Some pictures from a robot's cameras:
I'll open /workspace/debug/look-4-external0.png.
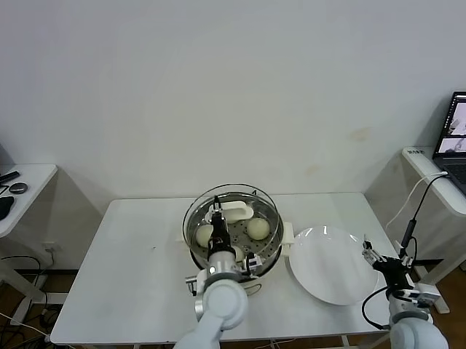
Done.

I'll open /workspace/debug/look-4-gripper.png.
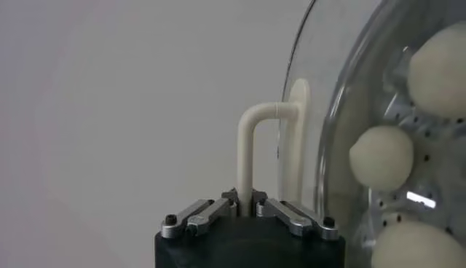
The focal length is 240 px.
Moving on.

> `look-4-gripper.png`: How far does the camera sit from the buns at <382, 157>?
Approx. 248 mm.
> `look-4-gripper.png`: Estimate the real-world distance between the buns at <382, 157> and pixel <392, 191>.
Approx. 45 mm.
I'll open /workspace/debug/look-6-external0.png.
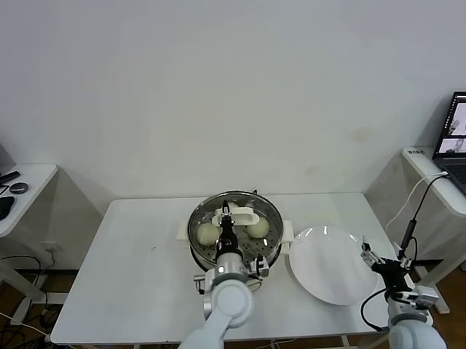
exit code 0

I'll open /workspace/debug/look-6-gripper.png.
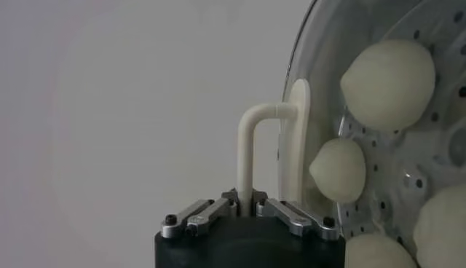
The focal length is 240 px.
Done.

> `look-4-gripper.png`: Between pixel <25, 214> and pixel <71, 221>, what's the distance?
Approx. 104 mm.
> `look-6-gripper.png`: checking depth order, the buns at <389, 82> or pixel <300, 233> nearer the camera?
Pixel <300, 233>.
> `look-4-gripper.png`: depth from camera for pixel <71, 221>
Approx. 591 mm.
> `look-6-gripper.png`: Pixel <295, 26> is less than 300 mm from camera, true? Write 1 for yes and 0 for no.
0
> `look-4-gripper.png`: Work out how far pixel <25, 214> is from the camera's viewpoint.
Approx. 575 mm.
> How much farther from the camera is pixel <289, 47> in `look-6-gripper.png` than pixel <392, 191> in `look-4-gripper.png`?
217 mm.
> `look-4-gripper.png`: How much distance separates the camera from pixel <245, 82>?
Approx. 514 mm.
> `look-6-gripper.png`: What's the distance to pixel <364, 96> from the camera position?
Approx. 188 mm.
